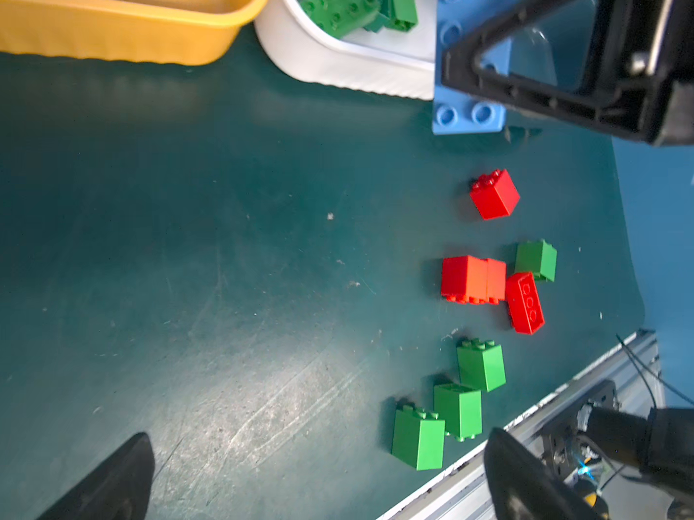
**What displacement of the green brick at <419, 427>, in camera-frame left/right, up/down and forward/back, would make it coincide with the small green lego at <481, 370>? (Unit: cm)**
right by 7.9, up by 2.9, forward by 5.1

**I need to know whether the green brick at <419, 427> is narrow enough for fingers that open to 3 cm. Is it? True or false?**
False

